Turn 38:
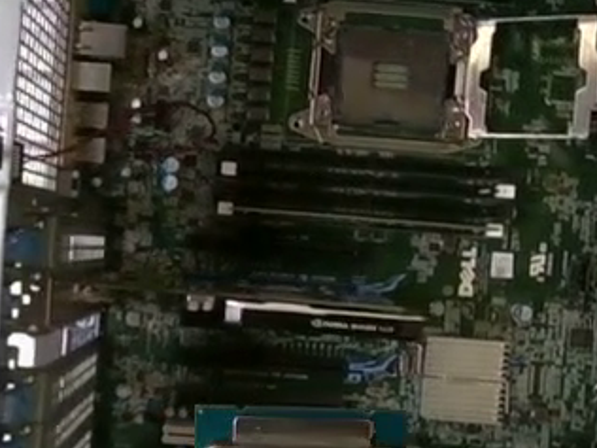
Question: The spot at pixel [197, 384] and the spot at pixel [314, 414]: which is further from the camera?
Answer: the spot at pixel [197, 384]

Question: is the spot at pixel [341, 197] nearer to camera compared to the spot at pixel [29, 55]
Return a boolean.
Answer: false

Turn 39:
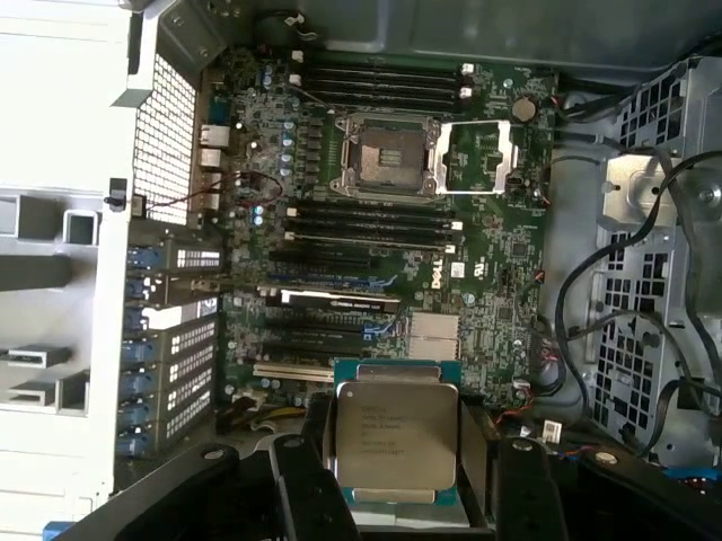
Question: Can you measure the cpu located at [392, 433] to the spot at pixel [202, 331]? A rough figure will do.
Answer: approx. 255 mm

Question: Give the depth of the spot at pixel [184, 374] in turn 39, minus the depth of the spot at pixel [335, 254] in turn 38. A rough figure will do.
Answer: -66 mm

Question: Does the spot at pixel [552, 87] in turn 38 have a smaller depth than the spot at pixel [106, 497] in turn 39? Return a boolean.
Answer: false

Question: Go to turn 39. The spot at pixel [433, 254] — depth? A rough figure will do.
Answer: approx. 400 mm

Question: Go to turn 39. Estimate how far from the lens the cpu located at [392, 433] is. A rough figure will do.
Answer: approx. 157 mm

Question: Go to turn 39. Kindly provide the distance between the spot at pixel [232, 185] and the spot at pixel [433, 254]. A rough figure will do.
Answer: approx. 189 mm

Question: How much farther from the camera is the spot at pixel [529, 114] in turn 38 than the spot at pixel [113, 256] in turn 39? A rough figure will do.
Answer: 157 mm

